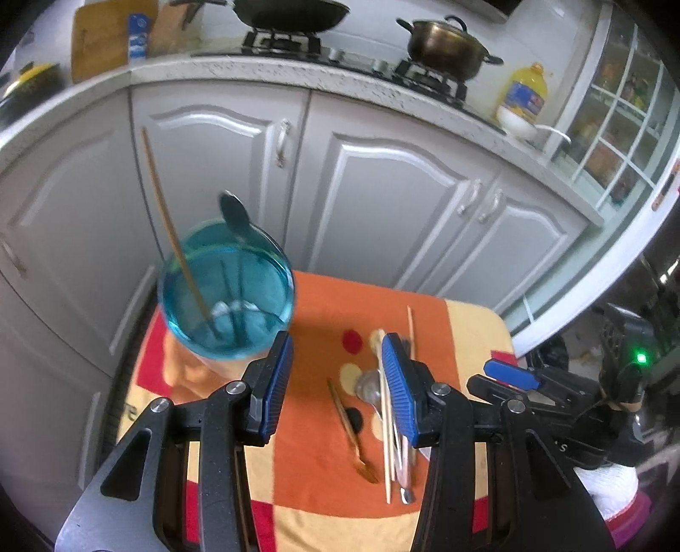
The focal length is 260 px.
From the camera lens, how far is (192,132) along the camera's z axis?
0.46m

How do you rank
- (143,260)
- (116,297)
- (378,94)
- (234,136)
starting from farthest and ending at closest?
(143,260)
(116,297)
(234,136)
(378,94)

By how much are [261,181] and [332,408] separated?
508 mm

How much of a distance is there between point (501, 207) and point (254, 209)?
2.103ft

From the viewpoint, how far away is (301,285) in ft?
1.25

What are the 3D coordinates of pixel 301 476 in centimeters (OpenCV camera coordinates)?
(-3.7, 21.4, 22.1)

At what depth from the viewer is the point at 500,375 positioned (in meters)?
0.20

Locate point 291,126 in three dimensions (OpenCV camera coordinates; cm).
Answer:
(-9.1, -30.7, 46.2)

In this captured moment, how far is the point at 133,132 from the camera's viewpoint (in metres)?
0.44

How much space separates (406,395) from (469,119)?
1.750 ft

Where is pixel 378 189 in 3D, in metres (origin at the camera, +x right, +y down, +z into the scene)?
(0.097, -0.204, 0.571)

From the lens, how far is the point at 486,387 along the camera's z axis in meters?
0.17

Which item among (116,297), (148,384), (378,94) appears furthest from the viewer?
(116,297)

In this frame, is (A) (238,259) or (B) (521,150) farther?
(B) (521,150)

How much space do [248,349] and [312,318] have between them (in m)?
0.17

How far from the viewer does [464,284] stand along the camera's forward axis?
81.0 centimetres

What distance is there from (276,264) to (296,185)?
15.55 inches

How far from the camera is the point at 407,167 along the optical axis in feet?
1.70

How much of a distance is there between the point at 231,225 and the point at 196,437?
19.9cm

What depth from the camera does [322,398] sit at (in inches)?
11.23

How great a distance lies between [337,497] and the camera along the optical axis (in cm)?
21.2

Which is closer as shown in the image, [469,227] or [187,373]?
[187,373]

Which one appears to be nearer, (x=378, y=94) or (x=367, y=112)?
(x=378, y=94)
